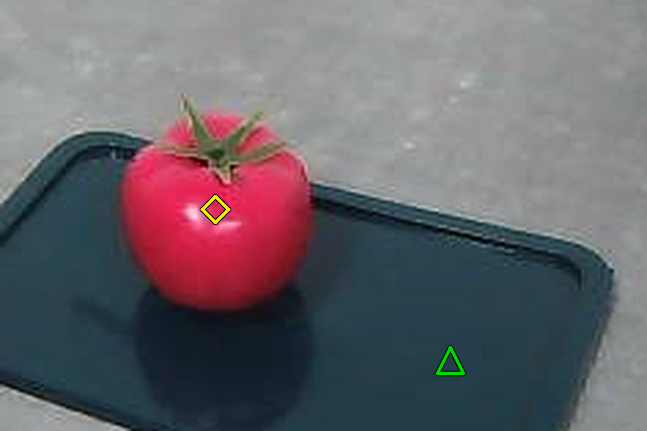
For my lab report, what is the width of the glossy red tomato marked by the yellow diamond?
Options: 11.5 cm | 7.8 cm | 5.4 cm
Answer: 7.8 cm
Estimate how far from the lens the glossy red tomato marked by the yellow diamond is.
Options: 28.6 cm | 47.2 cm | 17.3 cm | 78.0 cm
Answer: 47.2 cm
